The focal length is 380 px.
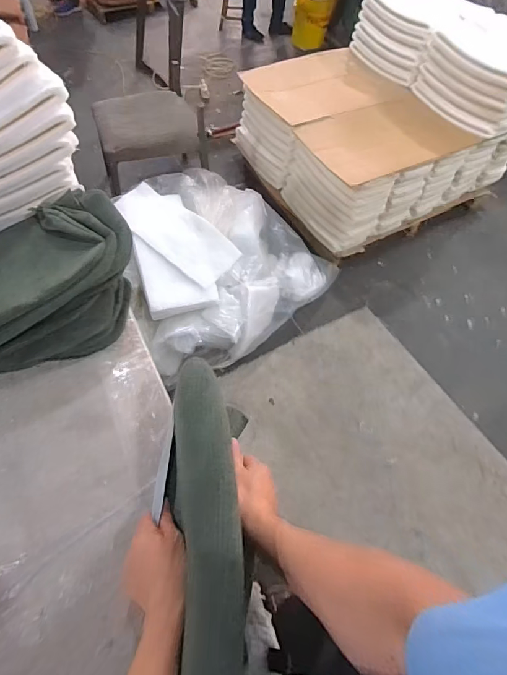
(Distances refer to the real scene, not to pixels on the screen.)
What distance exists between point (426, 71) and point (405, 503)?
5.967ft

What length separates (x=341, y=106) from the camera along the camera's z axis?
1715 mm

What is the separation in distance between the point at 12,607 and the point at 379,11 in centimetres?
249.7

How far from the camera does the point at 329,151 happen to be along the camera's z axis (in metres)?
1.649

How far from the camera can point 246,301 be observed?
151.9cm

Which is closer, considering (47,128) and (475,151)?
(47,128)

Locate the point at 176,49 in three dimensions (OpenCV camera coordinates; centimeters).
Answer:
(-47.0, -177.3, 205.6)

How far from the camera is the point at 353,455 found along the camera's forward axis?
4.918 ft

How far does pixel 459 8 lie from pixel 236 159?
50.06 inches

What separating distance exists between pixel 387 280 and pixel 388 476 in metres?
0.873

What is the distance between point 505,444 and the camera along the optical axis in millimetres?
1656

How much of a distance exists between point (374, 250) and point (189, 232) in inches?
37.35

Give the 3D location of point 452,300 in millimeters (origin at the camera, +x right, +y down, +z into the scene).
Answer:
(905, -195, 1893)

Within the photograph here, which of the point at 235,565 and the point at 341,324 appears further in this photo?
the point at 341,324

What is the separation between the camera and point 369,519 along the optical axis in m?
1.431

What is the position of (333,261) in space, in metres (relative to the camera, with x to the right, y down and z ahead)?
(0.385, -0.396, 1.919)

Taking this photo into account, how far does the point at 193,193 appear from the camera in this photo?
159.2 centimetres

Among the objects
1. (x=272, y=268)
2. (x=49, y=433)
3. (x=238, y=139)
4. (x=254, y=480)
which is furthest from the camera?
(x=238, y=139)

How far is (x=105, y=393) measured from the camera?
72.6 cm

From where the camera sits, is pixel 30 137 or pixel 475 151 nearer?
pixel 30 137

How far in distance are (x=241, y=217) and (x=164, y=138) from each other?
50.2cm

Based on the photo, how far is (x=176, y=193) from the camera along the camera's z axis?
1653 mm

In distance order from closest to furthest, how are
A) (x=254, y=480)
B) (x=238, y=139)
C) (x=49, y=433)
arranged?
1. (x=254, y=480)
2. (x=49, y=433)
3. (x=238, y=139)
